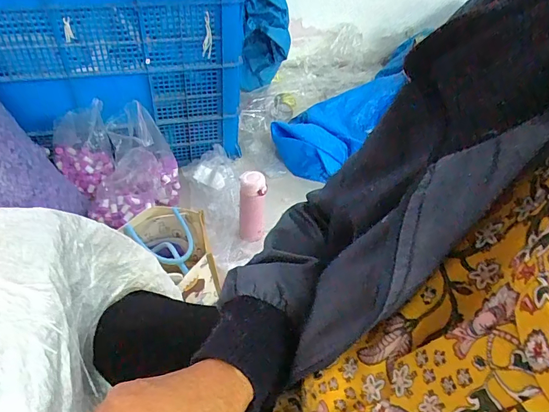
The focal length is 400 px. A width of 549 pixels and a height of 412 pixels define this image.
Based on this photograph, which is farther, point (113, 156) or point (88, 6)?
point (113, 156)

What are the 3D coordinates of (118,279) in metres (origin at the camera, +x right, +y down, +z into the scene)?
(-0.215, 0.102, 0.538)

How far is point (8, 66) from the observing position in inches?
34.00

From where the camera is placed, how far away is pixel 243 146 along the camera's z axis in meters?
1.371

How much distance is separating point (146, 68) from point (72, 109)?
0.696 ft

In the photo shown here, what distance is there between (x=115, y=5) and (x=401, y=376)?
3.044 feet

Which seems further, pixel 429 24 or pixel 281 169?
pixel 429 24

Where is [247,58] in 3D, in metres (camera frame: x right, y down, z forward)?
(-0.095, -0.505, 1.364)

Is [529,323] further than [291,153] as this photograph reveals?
No

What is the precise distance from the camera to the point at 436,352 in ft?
0.617

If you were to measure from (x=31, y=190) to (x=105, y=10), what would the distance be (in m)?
0.431

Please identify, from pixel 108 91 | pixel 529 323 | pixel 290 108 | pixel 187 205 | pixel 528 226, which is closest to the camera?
pixel 529 323

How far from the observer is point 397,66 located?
1531mm

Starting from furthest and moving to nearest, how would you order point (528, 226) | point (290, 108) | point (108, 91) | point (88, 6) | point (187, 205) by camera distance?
1. point (290, 108)
2. point (187, 205)
3. point (108, 91)
4. point (88, 6)
5. point (528, 226)

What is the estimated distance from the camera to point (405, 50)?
1604 millimetres

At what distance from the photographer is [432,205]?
6.99 inches

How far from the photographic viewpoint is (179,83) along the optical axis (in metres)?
1.085

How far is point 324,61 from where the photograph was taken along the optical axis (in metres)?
1.760

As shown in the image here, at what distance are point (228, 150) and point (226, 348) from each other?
1.031 metres

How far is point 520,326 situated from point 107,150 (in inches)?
42.65

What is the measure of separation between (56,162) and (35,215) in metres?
0.700

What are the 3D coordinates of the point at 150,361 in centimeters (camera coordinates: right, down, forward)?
(-15.7, 19.7, 49.8)

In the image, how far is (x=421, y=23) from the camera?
1.740 meters
